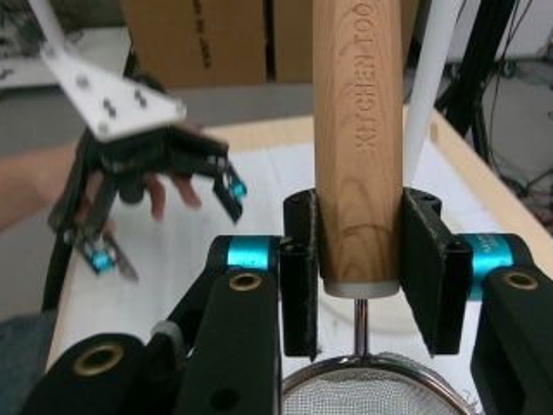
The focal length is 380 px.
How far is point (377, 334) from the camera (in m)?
0.367
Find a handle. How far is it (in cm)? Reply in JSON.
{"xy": [356, 51], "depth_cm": 9.4}
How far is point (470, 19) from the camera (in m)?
1.915
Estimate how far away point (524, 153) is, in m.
1.666
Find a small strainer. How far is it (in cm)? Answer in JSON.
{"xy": [363, 383], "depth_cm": 9.4}
